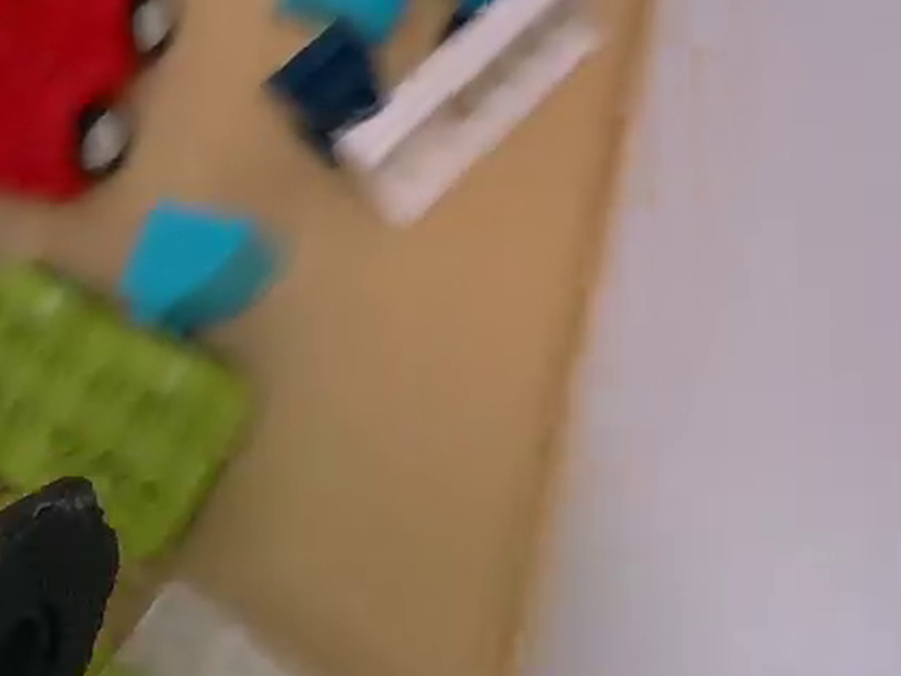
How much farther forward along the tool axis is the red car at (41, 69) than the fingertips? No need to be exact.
Approximately 20 cm
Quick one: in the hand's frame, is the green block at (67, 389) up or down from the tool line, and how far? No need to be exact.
Down 7 cm
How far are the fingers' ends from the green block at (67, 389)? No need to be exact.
Approximately 19 cm
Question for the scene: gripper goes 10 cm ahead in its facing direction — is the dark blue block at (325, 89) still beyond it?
Yep
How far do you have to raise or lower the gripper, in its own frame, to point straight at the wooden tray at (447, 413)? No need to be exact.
Down 9 cm
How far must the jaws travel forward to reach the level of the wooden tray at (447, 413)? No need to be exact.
Approximately 13 cm
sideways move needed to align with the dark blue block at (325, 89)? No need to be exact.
Left 6 cm
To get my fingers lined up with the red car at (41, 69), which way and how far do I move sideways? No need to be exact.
Left 16 cm
